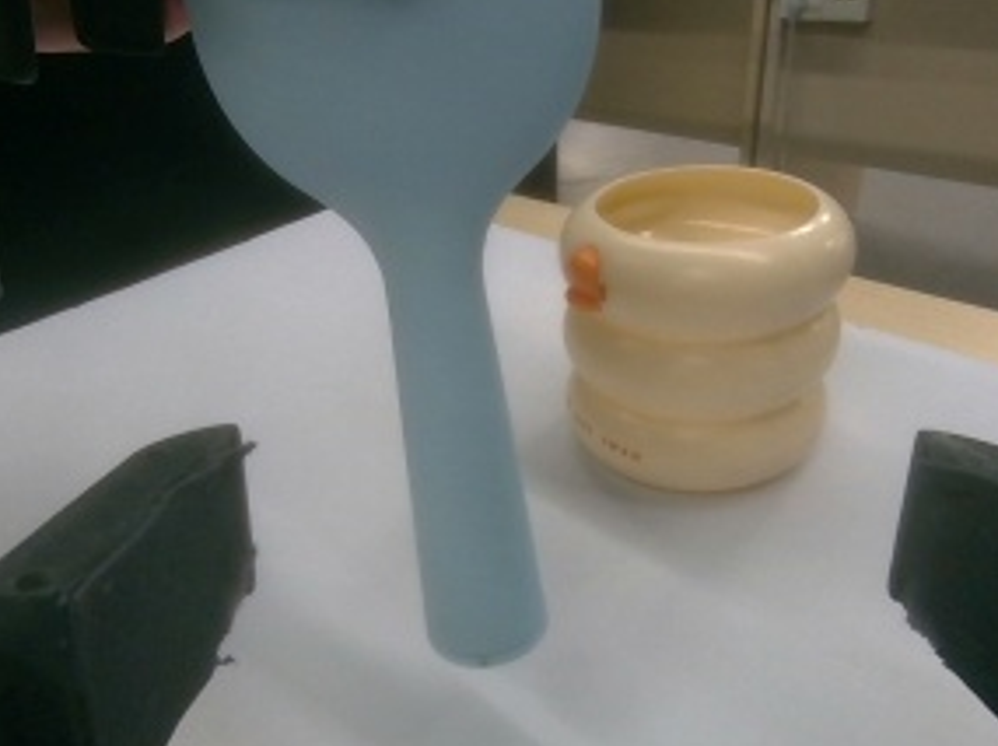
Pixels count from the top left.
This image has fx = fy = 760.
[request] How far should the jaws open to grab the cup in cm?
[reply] 9.7 cm
